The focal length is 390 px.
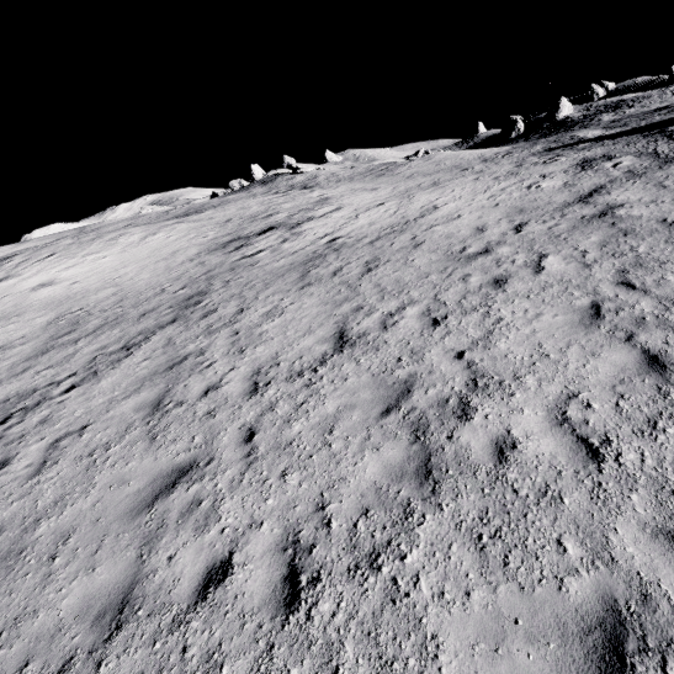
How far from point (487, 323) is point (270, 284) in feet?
24.3

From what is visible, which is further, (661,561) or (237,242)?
(237,242)

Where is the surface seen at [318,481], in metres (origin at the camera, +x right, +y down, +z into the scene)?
(-0.26, 2.08, 5.78)

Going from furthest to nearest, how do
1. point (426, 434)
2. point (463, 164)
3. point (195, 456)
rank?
1. point (463, 164)
2. point (195, 456)
3. point (426, 434)

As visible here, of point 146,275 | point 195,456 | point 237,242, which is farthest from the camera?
point 237,242

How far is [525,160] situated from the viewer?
23068 millimetres

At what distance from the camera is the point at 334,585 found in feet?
14.8

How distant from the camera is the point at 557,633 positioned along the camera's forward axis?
3.66 m

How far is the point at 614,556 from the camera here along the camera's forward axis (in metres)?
4.07

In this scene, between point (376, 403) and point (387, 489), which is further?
point (376, 403)

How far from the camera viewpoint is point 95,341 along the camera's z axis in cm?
1204

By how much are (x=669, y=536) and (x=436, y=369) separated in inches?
153

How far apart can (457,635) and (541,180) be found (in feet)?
59.3

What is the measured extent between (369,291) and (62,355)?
9.08 meters

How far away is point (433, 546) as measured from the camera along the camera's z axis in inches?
181

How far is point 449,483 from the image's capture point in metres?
5.24

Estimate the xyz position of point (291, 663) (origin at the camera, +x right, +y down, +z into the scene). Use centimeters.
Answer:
(-44, 321, 399)

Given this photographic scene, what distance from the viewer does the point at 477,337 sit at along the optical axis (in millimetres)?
7862

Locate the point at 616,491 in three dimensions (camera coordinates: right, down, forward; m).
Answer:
(3.30, 1.81, 4.62)

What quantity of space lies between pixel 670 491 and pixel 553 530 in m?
1.45

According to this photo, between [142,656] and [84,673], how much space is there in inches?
24.5

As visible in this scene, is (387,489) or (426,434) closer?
(387,489)

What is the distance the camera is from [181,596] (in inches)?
190
